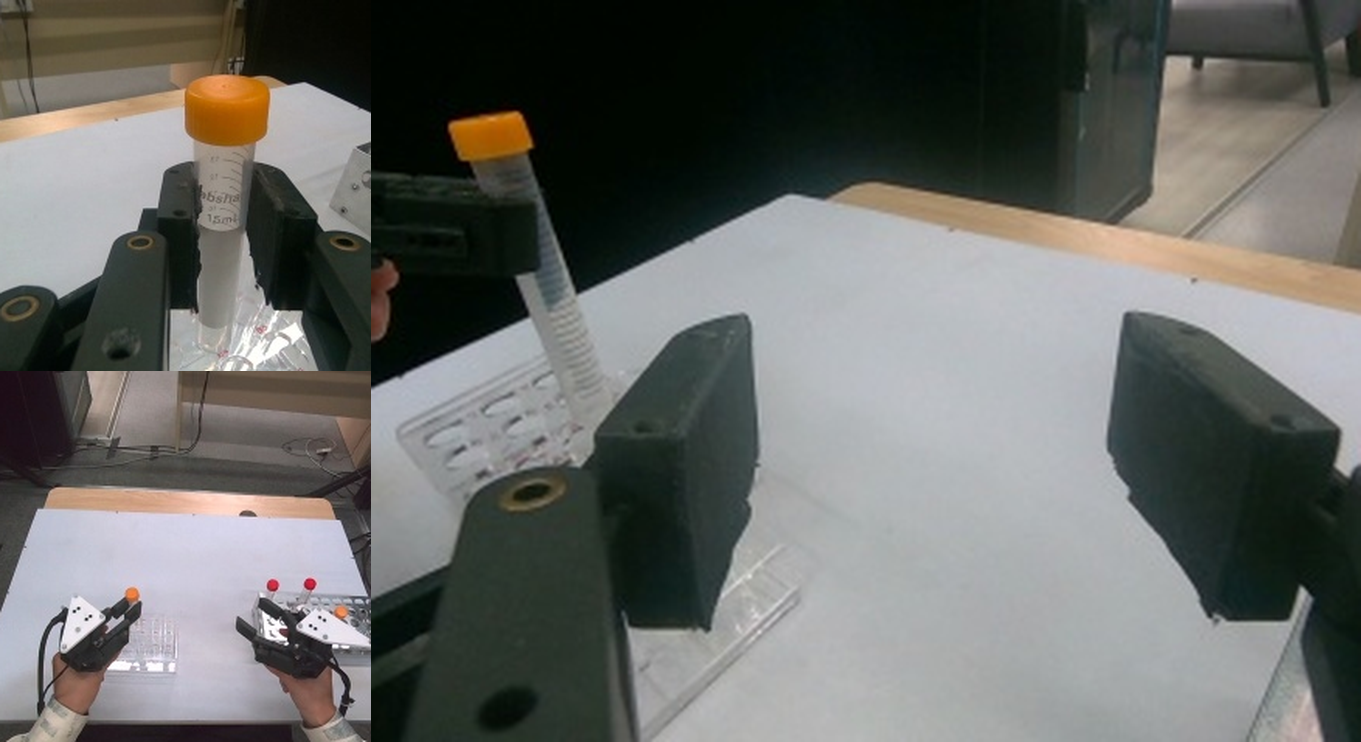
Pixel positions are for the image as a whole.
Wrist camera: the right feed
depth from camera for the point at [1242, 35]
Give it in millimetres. I'd estimate 2956mm.
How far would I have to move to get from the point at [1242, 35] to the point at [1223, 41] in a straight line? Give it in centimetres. They're about 7.6cm apart.
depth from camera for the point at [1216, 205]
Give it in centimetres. About 218.1cm.
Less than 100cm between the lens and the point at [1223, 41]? No.
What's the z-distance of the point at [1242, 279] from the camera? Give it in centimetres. 47.4cm.
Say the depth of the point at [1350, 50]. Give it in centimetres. Approximately 323.9cm.
